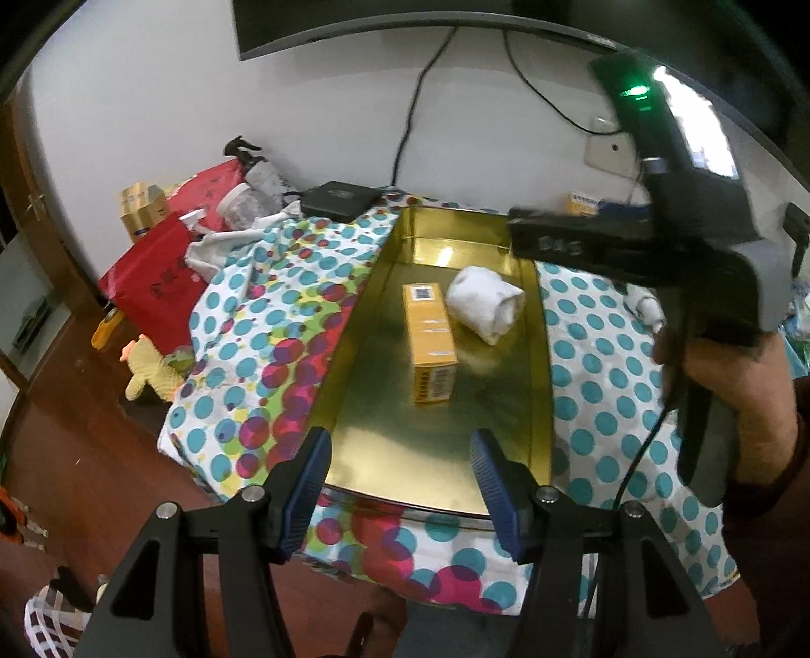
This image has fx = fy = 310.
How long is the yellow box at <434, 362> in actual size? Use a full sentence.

Measured along its longest side, the yellow box at <434, 362> is about 0.096 m.

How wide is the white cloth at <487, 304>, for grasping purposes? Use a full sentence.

The white cloth at <487, 304> is roughly 0.066 m across.

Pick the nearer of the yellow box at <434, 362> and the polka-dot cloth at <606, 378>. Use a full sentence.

Comparing the yellow box at <434, 362> and the polka-dot cloth at <606, 378>, the smaller distance from the camera belongs to the yellow box.

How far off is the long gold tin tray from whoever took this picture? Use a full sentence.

The range from the camera to the long gold tin tray is 0.221 m.

